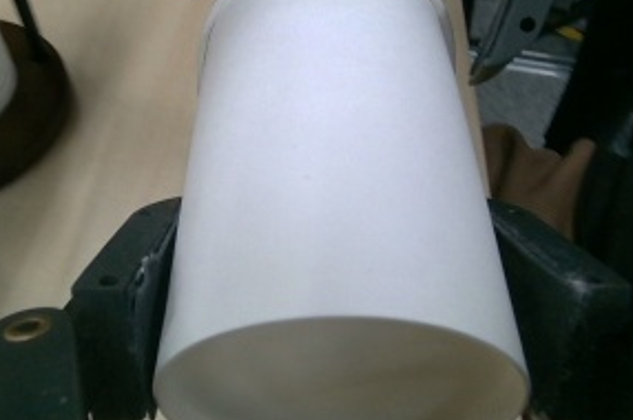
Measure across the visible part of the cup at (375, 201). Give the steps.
Actual size ≈ 4.6 cm
Edge pixels: (182, 201), (485, 201)
Size in pixels = 485 - 182 = 303 px
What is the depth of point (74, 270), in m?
0.18
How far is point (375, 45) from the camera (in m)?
0.08
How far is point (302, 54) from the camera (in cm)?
7.8
